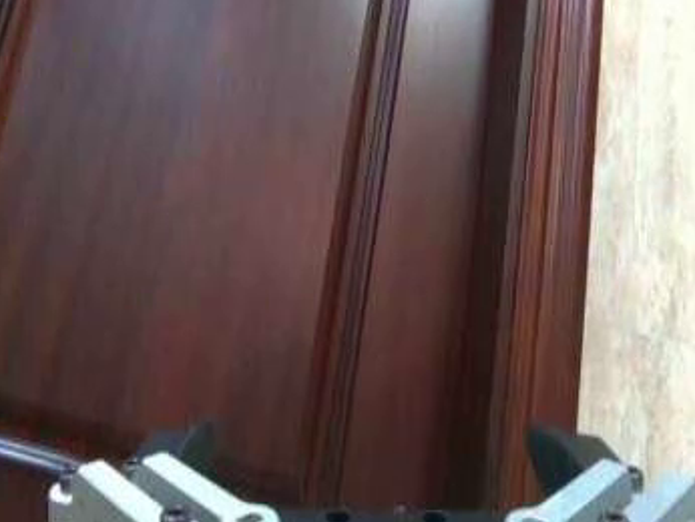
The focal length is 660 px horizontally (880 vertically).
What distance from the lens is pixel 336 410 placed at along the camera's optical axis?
0.68m

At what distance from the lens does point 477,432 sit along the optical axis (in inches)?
24.83

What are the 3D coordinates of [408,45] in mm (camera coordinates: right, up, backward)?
(72, 191, -769)

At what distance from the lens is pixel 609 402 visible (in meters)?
0.62

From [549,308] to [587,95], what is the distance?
17.4cm

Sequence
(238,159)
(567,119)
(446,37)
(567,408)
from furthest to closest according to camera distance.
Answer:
(446,37), (238,159), (567,119), (567,408)

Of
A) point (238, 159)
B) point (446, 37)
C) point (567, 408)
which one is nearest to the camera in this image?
point (567, 408)

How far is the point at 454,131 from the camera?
0.75m

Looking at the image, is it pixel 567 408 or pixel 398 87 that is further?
pixel 398 87

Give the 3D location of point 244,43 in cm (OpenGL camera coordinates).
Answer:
(-11.8, 18.6, -73.9)

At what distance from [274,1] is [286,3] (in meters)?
0.01

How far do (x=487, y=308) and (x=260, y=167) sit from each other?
26.5cm

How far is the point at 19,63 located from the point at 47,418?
0.930 feet

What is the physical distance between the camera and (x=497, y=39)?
769 millimetres

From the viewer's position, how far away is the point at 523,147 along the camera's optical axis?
665 mm

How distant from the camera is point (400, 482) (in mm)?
669

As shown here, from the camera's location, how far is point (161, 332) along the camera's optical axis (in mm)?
663

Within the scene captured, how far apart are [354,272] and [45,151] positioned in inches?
13.27

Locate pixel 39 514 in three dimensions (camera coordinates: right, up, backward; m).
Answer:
(-0.281, -0.173, -0.600)

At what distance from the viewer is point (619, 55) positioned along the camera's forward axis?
69.6cm

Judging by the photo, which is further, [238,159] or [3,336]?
[238,159]

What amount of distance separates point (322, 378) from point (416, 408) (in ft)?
0.33

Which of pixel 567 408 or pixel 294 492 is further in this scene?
pixel 294 492
